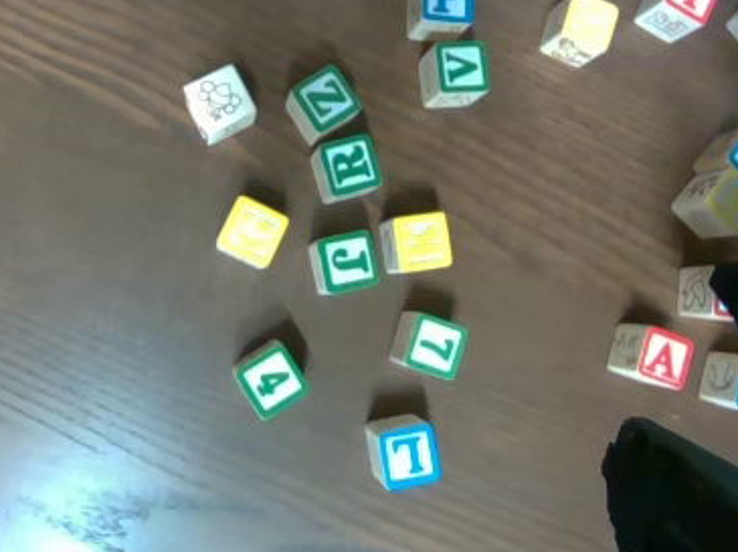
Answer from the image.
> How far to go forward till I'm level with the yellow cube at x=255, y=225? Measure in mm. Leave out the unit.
244
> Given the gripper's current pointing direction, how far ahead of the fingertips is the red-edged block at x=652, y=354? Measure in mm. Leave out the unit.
229
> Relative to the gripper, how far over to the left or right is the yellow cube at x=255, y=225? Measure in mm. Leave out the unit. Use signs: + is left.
16
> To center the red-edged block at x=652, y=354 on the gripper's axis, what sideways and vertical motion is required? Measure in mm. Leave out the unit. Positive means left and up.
-207, -155
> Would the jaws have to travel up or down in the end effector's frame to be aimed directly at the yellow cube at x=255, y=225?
down
